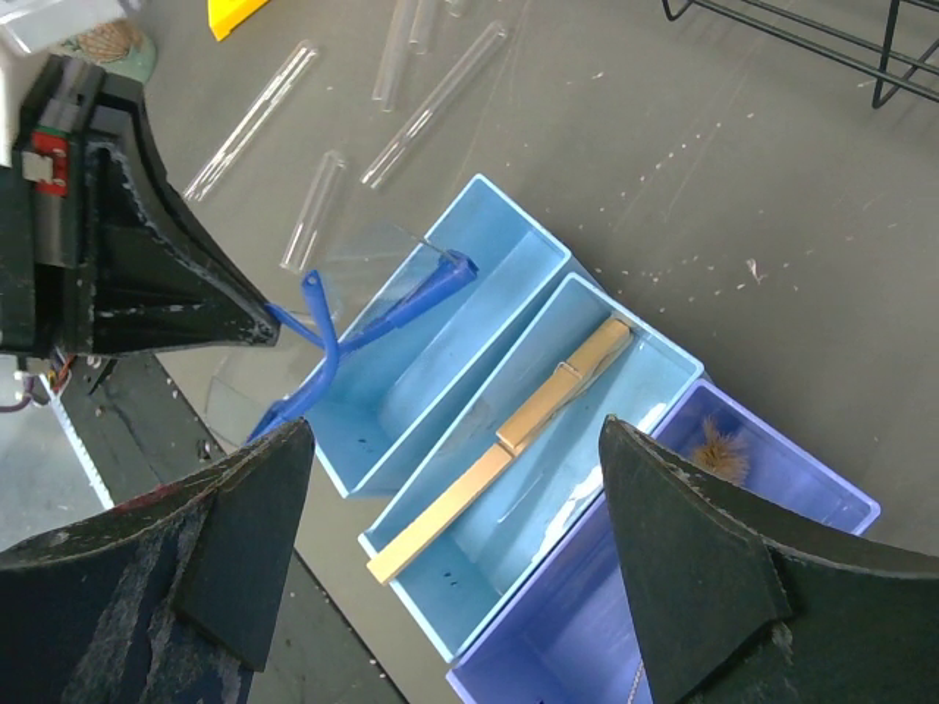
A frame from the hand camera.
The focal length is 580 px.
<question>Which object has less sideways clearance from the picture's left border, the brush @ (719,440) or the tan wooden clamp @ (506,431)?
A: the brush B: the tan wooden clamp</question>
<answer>B</answer>
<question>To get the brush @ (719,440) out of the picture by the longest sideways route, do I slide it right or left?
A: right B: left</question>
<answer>B</answer>
